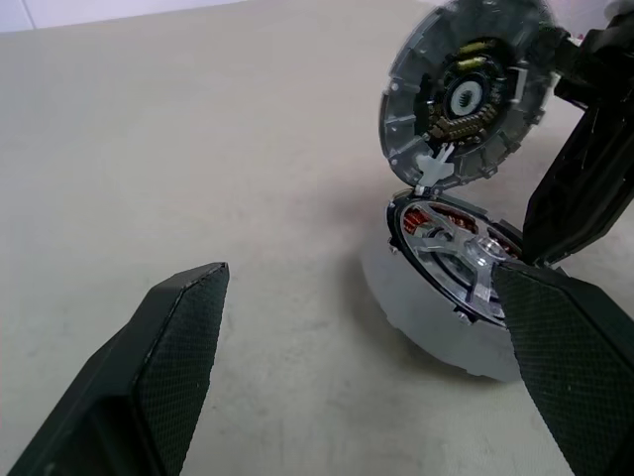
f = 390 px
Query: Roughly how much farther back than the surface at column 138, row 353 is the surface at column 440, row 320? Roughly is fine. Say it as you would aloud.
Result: eighty-two millimetres
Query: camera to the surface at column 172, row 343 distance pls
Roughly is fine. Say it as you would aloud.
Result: sixty-eight millimetres
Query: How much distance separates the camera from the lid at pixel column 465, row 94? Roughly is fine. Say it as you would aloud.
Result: one hundred forty-nine millimetres
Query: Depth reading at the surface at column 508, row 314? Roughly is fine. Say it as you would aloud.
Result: ninety-four millimetres
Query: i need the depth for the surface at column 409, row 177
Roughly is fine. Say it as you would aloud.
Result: one hundred sixty-seven millimetres
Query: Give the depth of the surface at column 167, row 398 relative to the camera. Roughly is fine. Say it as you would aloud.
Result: sixty-six millimetres
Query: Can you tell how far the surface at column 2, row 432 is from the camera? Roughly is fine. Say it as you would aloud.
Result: one hundred thirty-three millimetres
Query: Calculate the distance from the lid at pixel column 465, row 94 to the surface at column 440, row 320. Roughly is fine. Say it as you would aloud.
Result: eighty-six millimetres
